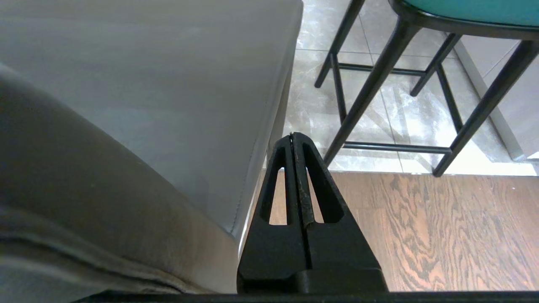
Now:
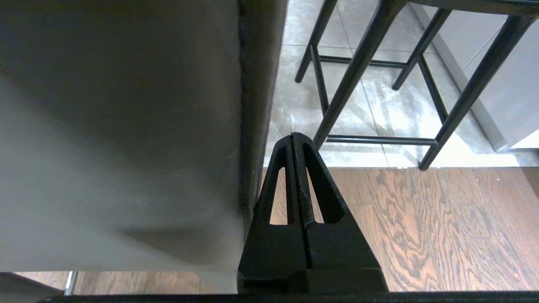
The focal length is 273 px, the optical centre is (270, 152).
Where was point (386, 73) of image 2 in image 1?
[405, 79]
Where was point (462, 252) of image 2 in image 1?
[471, 258]
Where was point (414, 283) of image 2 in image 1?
[422, 284]
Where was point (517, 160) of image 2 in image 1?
[535, 169]
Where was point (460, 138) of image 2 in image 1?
[476, 146]
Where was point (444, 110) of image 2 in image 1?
[459, 120]
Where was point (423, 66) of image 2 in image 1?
[441, 75]
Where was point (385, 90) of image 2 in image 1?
[402, 96]
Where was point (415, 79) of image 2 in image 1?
[434, 85]
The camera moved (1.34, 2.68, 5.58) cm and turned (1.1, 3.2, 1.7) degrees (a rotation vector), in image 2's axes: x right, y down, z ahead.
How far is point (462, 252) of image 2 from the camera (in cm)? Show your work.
Match in image 1: (471, 258)
Lens distortion: small
Without the rotation = (471, 258) rotated by (-1.1, -3.2, -1.7) degrees = (453, 254)
Disparity in x = 453 - 462 = -9 px, too small to triangulate
Depth: about 76.1 cm
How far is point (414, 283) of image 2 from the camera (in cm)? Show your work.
Match in image 1: (422, 284)
Lens distortion: small
Without the rotation = (422, 284) rotated by (-1.1, -3.2, -1.7) degrees = (408, 282)
Disparity in x = 408 - 414 = -6 px, too small to triangulate
Depth: about 70.6 cm
